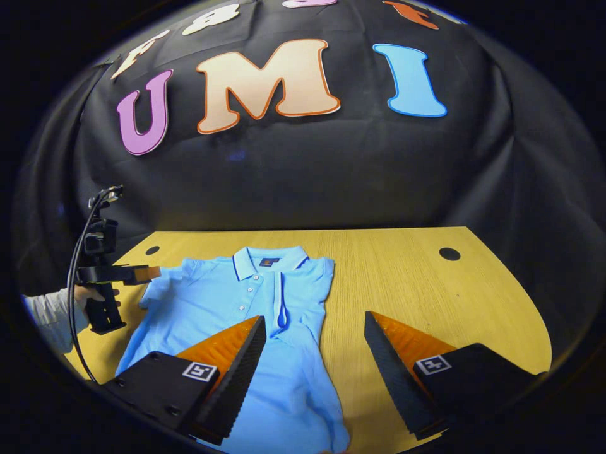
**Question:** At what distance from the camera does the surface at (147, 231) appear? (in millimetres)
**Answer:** About 591 mm

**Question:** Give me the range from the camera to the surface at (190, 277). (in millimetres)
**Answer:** About 395 mm

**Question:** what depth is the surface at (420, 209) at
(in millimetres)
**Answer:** About 510 mm

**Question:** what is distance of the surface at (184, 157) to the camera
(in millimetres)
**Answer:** About 455 mm

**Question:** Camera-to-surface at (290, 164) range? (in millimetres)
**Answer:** About 474 mm

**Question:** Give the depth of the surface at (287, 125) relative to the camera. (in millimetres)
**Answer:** About 422 mm

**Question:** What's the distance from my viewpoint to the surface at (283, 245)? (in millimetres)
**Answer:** About 506 mm

